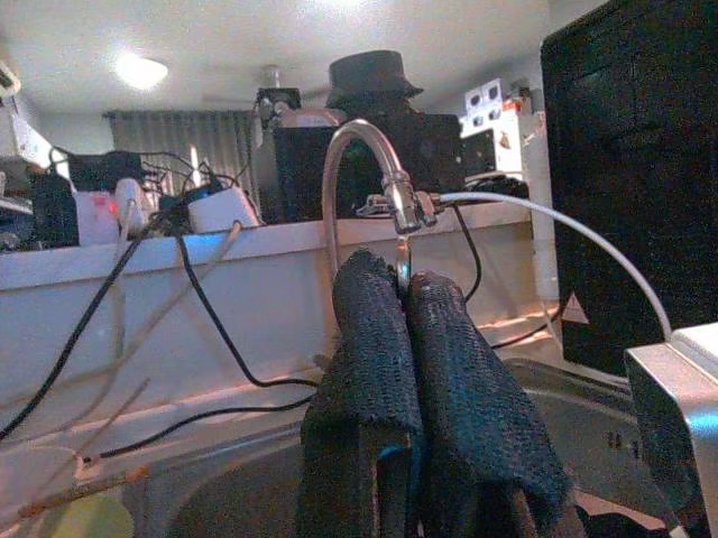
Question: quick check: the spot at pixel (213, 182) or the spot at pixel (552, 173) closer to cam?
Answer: The spot at pixel (213, 182)

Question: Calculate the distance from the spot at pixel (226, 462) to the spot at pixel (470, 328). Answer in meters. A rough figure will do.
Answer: 0.45 metres

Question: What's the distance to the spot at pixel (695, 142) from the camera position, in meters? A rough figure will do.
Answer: 0.44 metres

